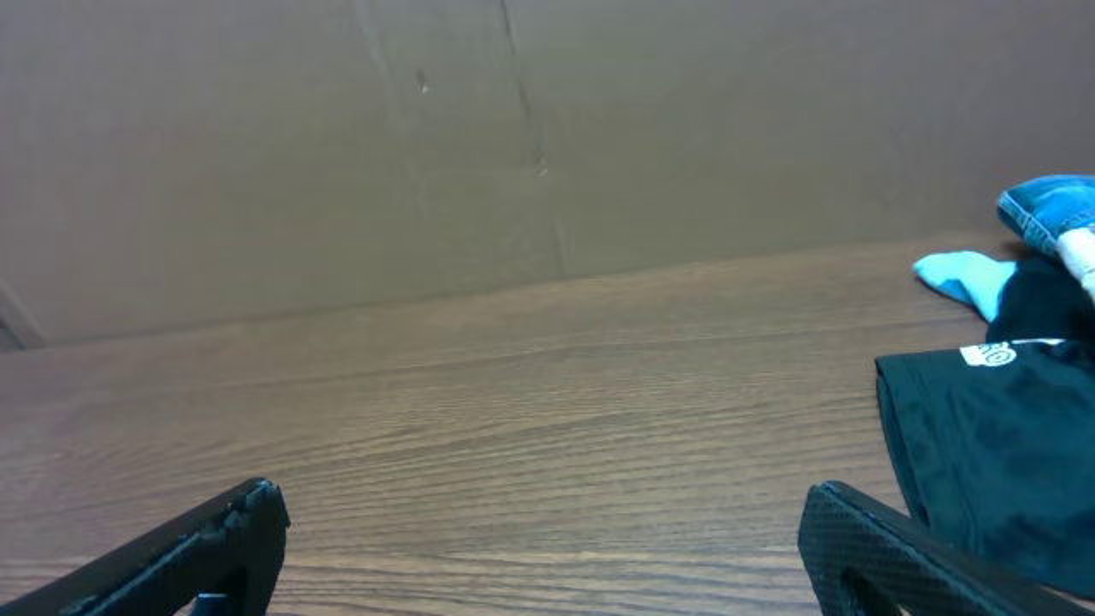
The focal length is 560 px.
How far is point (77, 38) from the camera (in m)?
0.597
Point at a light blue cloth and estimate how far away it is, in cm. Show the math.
Location: (964, 274)
Edges: (920, 258), (1001, 292)
Size in pixels = √((1001 - 920)² + (292 - 258)²) = 88 px
Actual size ≈ 7.3 cm
Distance = focal length × actual size / size in pixels = 560 × 7.3 / 88 = 46.5 cm
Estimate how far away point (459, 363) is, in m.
0.523
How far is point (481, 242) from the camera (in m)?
0.639
